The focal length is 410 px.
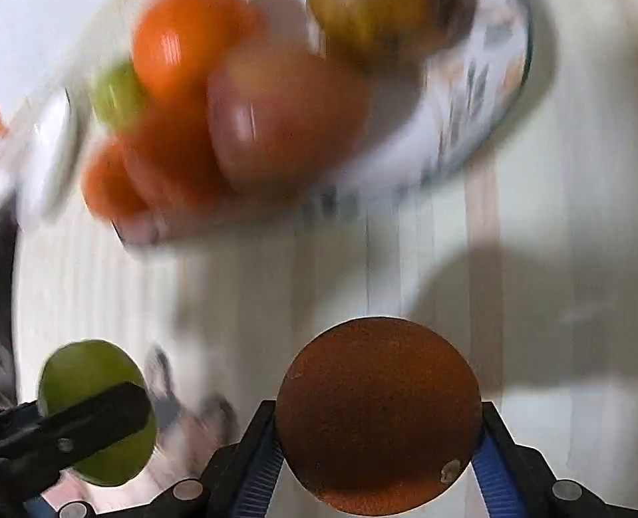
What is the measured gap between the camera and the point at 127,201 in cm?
20.8

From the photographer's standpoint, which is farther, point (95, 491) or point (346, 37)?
point (95, 491)

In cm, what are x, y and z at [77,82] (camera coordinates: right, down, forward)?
(-31.3, -23.1, 42.5)

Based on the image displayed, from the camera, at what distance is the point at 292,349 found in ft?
0.603

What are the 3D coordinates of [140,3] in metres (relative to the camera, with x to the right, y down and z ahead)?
(-0.182, -0.252, 0.320)

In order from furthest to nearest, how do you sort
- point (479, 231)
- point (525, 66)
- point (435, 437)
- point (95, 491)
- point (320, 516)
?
point (95, 491) > point (320, 516) > point (479, 231) > point (525, 66) > point (435, 437)

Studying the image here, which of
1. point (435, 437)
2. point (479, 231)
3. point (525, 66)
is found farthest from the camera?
point (479, 231)

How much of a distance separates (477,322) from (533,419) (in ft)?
0.136

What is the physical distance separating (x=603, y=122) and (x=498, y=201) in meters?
0.053

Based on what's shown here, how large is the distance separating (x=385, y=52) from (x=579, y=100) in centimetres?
7.6

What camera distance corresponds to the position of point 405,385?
87 millimetres

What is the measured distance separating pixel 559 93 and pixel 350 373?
13.2cm

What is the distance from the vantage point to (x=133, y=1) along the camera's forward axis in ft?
1.035

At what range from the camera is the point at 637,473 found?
9.6cm

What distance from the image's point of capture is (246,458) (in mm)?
82

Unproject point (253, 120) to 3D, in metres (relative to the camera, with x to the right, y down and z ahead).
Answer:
(-0.022, -0.044, 0.126)

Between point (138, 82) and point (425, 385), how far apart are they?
0.727 feet

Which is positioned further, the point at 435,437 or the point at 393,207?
the point at 393,207

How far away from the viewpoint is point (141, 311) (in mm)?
260

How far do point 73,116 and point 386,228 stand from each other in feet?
1.290

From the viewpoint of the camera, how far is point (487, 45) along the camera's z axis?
0.138 meters

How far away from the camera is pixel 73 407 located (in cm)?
11.8

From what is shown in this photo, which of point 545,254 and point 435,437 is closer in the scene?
point 435,437
